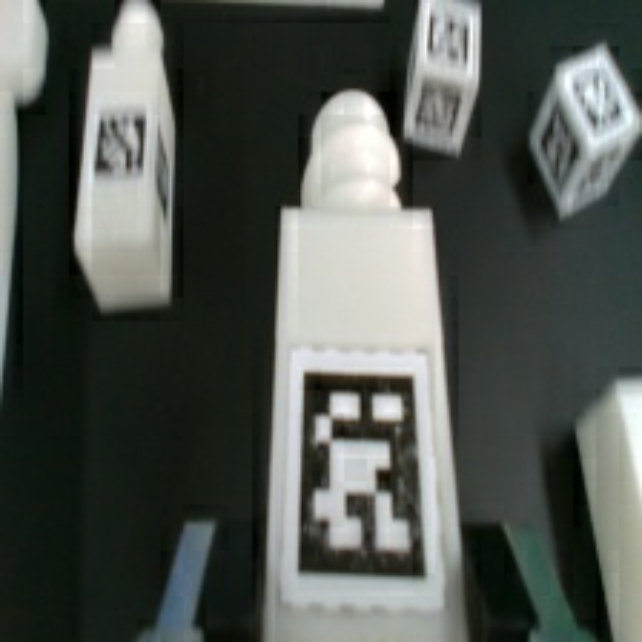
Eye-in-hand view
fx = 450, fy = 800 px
Estimate how far from the lens the point at [130, 75] is. Report lengths in meters.

0.199

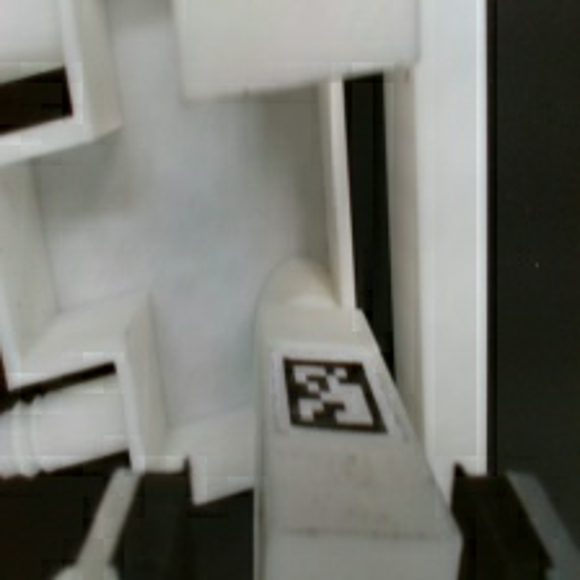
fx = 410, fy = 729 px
Estimate how far from the lens the point at [534, 40] is. Report lengths in meters.

0.142

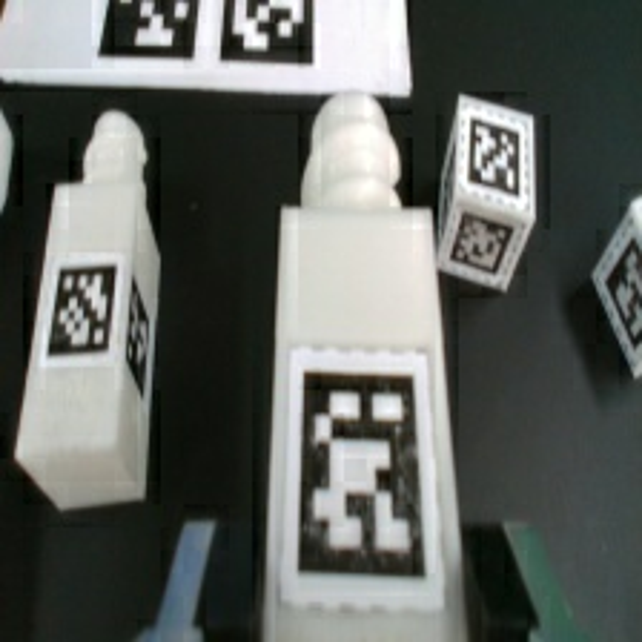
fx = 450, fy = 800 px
Estimate how far from the lens the point at [445, 78] is. Report lengths in meters.

0.234

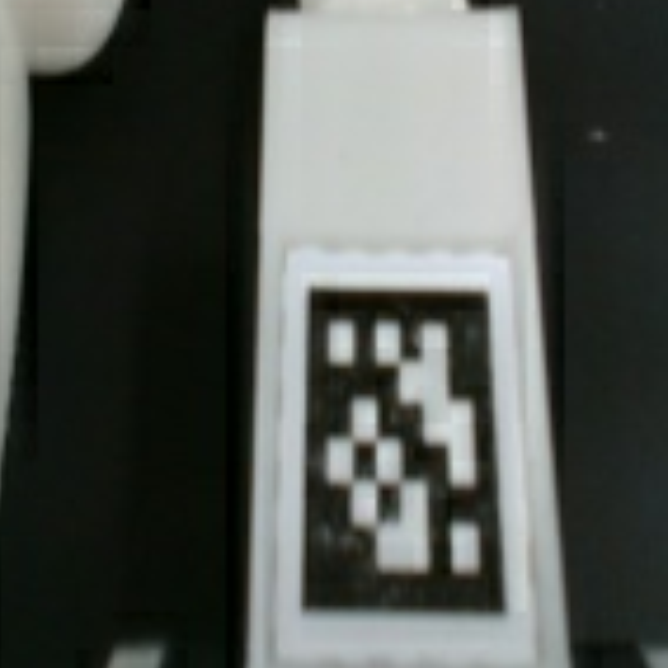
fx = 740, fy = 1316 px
Estimate how far from the lens the point at [199, 439] is. Report lengths in meters.

0.111

